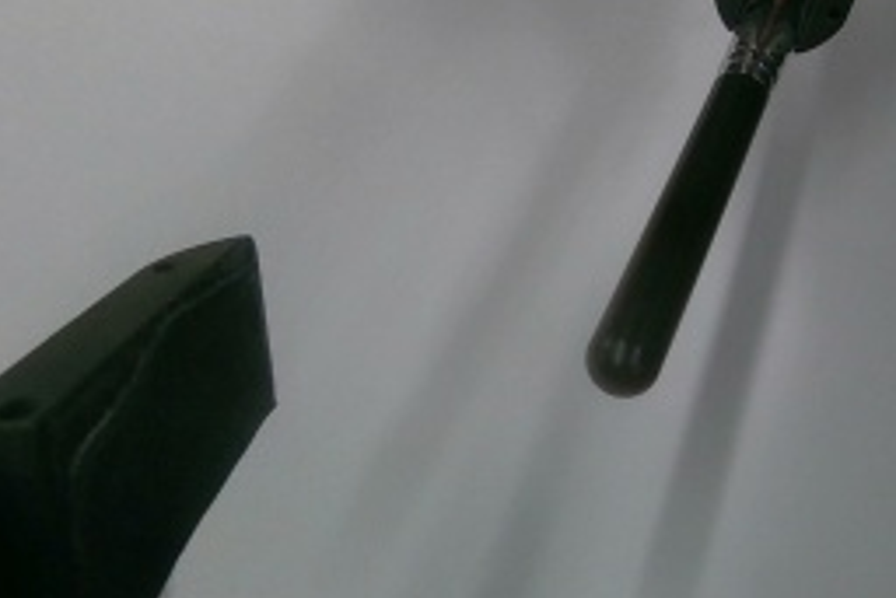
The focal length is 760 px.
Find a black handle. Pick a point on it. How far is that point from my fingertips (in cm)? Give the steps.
Where the fingertips would meet: pixel (610, 264), depth ≈ 11.4 cm
Black handle: pixel (652, 295), depth ≈ 12.3 cm
Forward = object depth − fingertip depth = 12.3 − 11.4 = 0.9 cm
Right of the fingertips ≈ 0.8 cm
Down from the fingertips ≈ 0.6 cm
Straight-line distance = √(forward² + right² + down²) = √(0.9² + 0.8² + 0.6²) = 1.3 cm
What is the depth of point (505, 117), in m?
0.248
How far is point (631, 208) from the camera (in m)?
0.228
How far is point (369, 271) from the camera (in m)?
0.217
